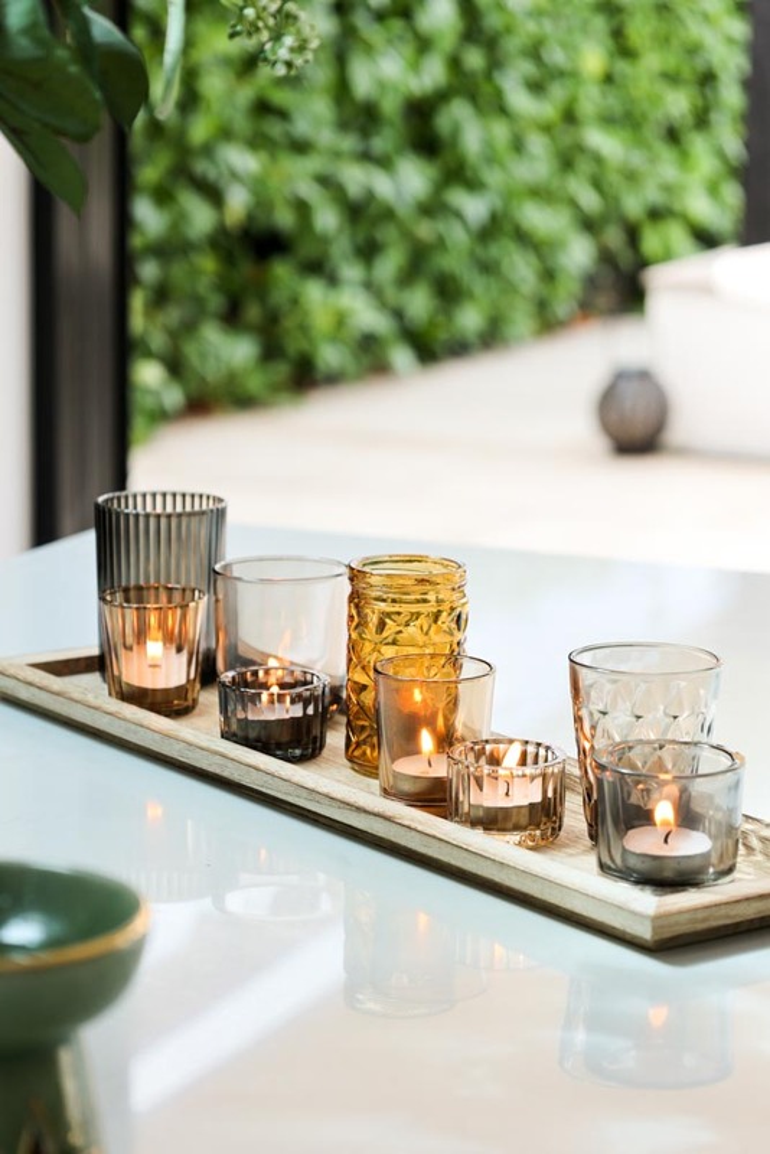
Prompt: will need to grip the amber glass jar at 394,629, how wide is it
Response: Somewhere near 0.06 m.

Prompt: the small frosted votive at 668,811 or the small dark ribbed votive at 276,710 nearer to camera
Response: That's the small frosted votive.

Prompt: how long the amber glass jar at 394,629 in real life
Response: Approximately 0.11 m.

Prompt: What width must the gripper clear to close on the small dark ribbed votive at 276,710?
Response: Looks like 0.05 m.

Prompt: Width of the smoky gray glass votive at 162,547 please.
Response: Roughly 0.08 m.

Prompt: Confirm or deny: the small frosted votive at 668,811 is wider than 0.11 m.
Response: no

